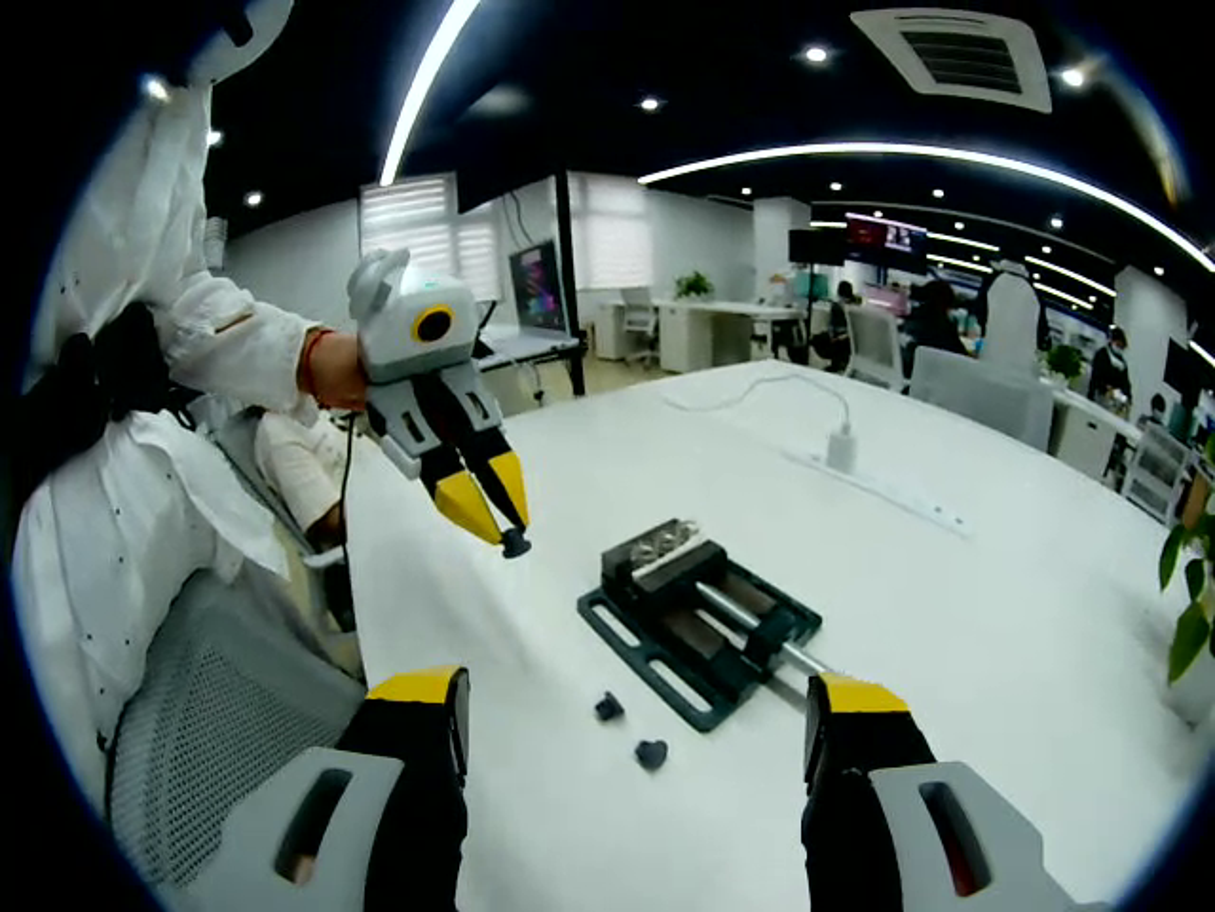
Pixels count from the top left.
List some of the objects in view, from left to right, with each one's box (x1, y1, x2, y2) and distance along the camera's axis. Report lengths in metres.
computer monitor: [509, 241, 568, 332]; 0.885 m
white office chair: [621, 287, 661, 367]; 4.284 m
green potted plant: [676, 270, 714, 298]; 4.062 m
white power strip: [782, 448, 972, 538]; 0.418 m
computer monitor: [788, 228, 847, 266]; 2.991 m
white power plug: [826, 422, 856, 475]; 0.481 m
white office chair: [845, 306, 907, 393]; 1.949 m
computer monitor: [847, 213, 926, 276]; 1.975 m

